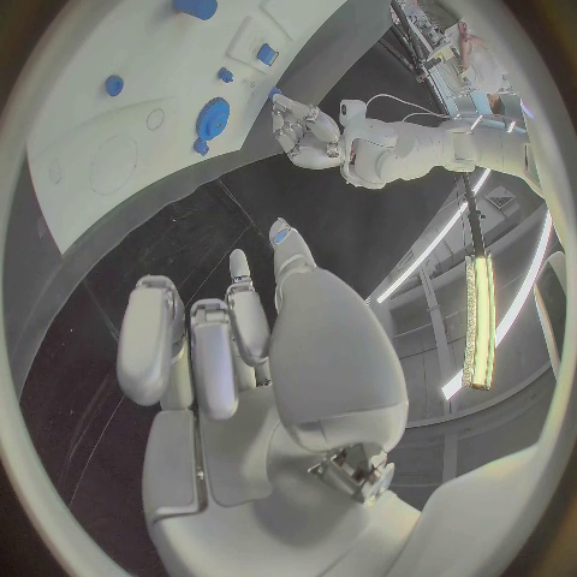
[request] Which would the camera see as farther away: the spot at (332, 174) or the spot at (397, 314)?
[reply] spot at (397, 314)
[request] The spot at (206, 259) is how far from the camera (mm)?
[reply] 821
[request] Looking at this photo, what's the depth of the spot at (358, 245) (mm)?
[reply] 1093
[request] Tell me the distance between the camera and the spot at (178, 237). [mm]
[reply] 737
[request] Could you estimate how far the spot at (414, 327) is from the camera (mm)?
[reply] 2256
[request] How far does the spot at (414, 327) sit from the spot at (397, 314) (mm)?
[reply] 427
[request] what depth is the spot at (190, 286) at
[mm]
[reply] 746
